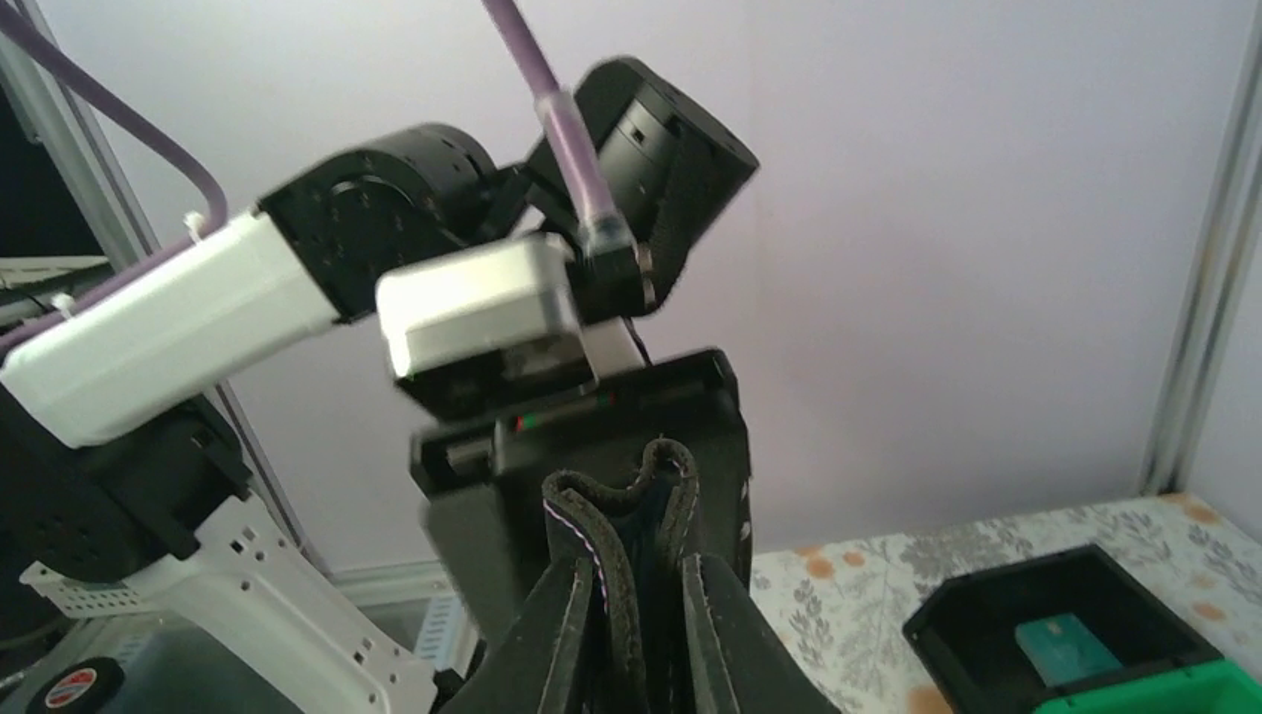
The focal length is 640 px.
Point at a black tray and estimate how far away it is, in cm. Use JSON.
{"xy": [962, 628], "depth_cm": 56.8}
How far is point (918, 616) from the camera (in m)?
0.56
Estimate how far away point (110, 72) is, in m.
0.52
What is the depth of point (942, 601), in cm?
55.3
